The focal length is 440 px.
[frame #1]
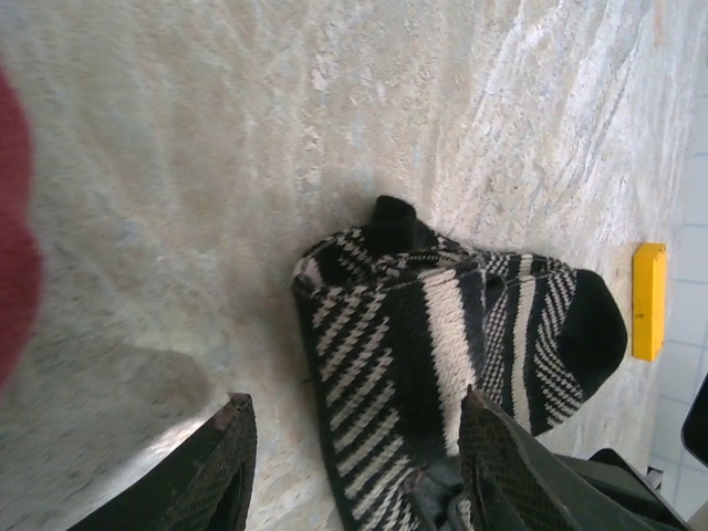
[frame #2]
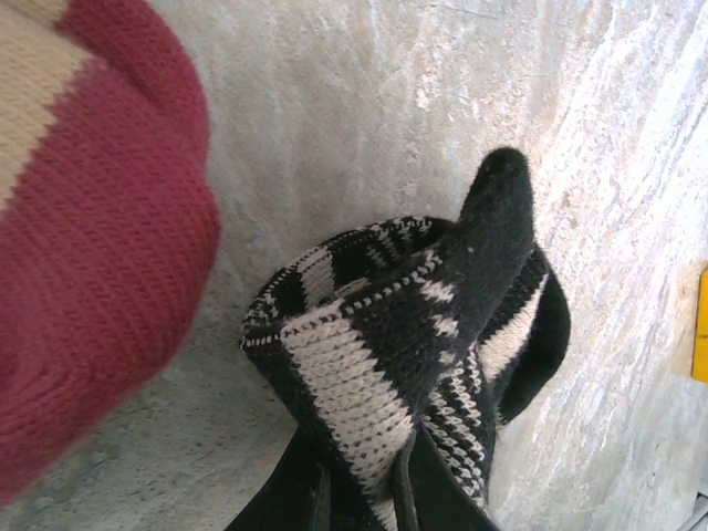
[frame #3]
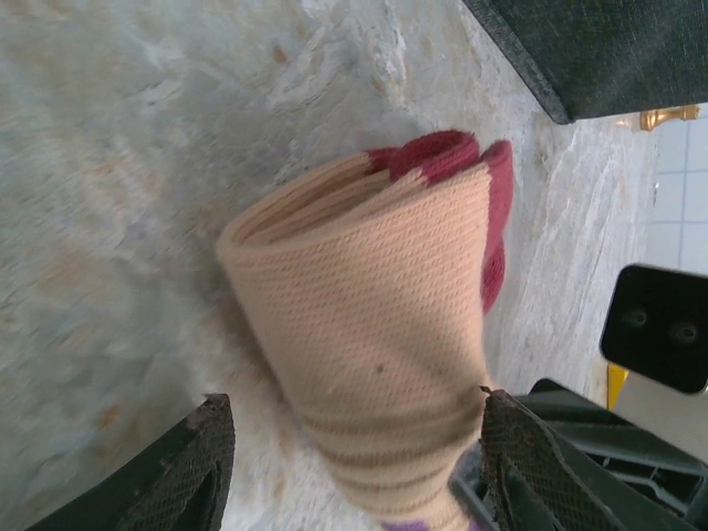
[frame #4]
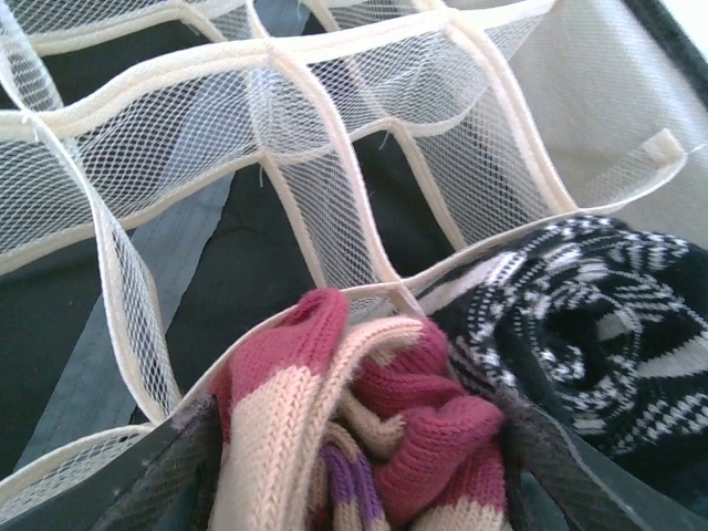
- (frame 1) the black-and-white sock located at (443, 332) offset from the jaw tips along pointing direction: 18 mm.
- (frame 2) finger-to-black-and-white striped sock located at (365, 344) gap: 40 mm.
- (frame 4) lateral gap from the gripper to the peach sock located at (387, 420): 6 mm right.
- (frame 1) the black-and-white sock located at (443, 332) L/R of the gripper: Right.
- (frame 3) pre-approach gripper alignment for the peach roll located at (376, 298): 3 mm right and 28 mm up.
